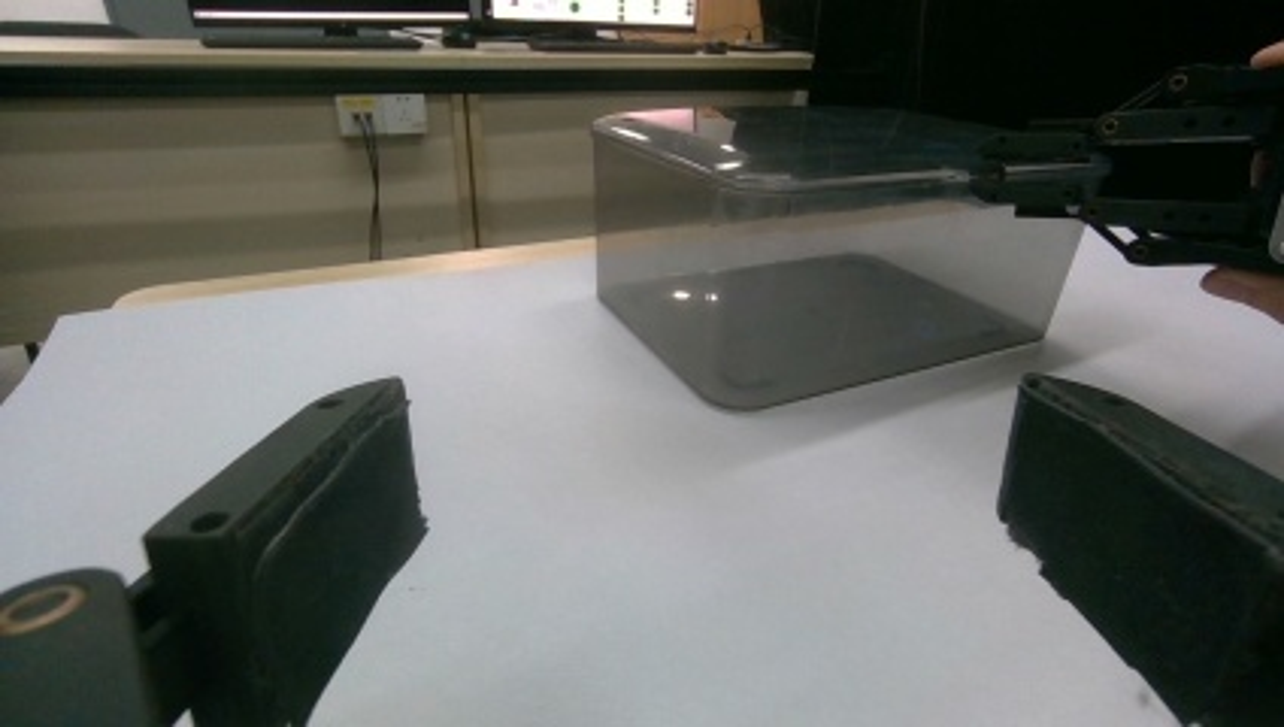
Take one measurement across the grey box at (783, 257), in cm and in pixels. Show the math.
Real span ≈ 25.3 cm
Edges: (598, 257), (1070, 257)
Span in the image = 1070 - 598 = 472 px
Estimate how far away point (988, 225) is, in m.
0.306
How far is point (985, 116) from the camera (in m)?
1.459
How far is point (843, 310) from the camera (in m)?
0.291
